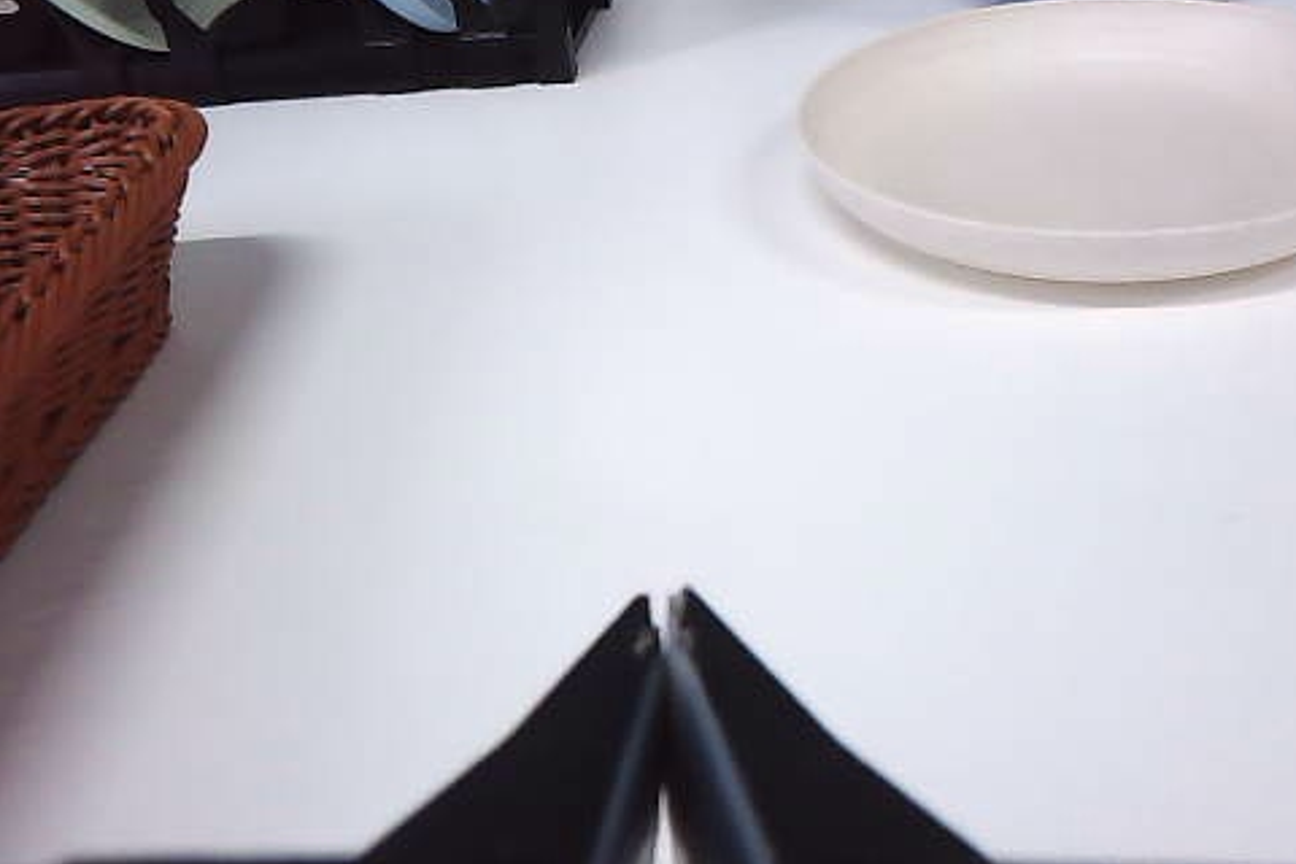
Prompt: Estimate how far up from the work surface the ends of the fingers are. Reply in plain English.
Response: To bring its tips level with the work surface, the hand must descend 10 cm.

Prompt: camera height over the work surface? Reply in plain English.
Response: The camera is 19 cm above the work surface.

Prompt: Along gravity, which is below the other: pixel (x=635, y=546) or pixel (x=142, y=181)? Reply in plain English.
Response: Of pixel (x=635, y=546) and pixel (x=142, y=181), pixel (x=635, y=546) is lower.

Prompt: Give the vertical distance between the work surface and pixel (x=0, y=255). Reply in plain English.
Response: Measured up from the work surface, pixel (x=0, y=255) is at 3 cm.

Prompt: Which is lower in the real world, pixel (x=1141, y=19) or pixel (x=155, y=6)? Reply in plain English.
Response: The one that's lower is pixel (x=1141, y=19).

